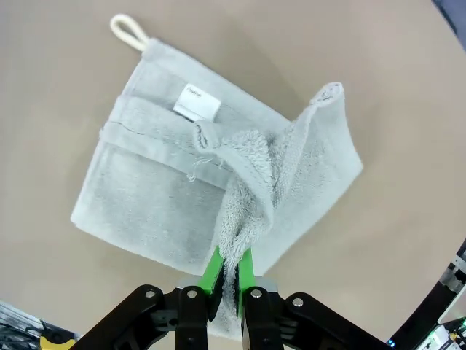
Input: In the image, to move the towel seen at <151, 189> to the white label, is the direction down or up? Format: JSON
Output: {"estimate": "up"}
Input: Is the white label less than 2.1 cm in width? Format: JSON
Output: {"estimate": false}
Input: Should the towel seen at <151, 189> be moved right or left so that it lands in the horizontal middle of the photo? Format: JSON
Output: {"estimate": "right"}
